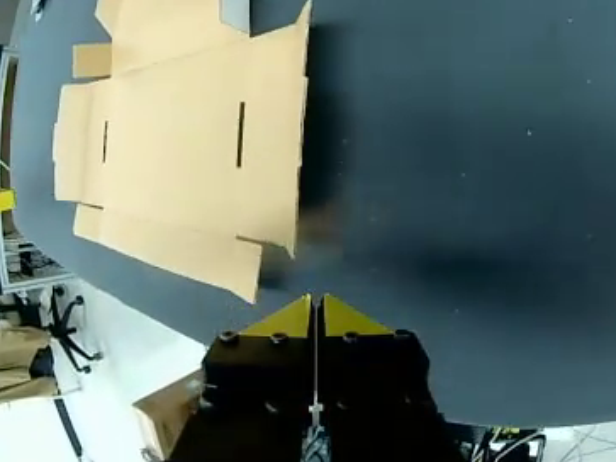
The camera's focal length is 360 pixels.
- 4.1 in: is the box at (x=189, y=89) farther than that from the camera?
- Yep
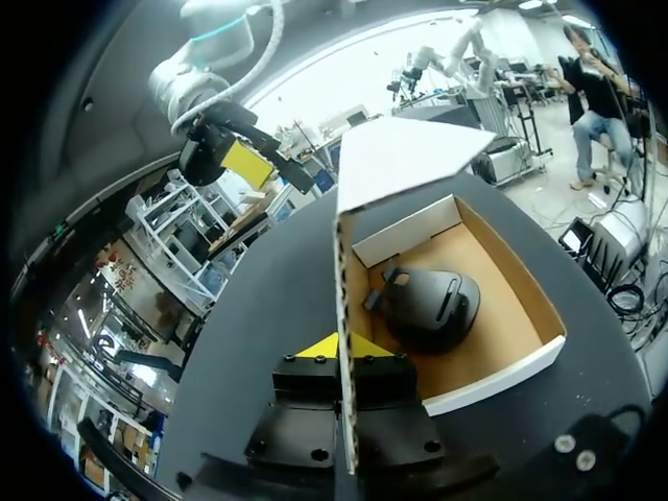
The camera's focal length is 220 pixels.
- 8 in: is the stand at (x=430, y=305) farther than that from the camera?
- Nope
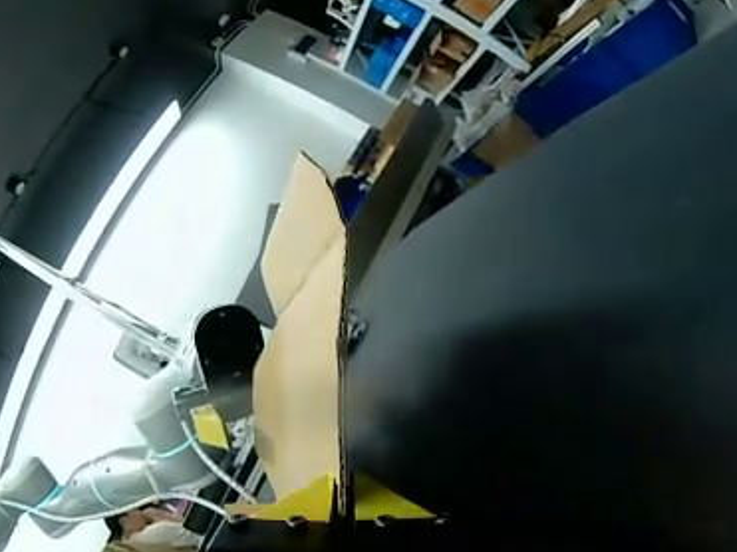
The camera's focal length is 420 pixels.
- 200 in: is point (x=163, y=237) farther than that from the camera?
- Nope
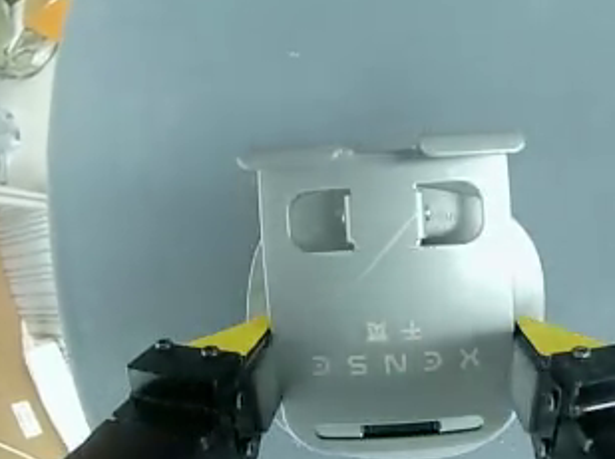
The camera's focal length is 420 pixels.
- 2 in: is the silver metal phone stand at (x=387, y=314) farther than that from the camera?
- Yep
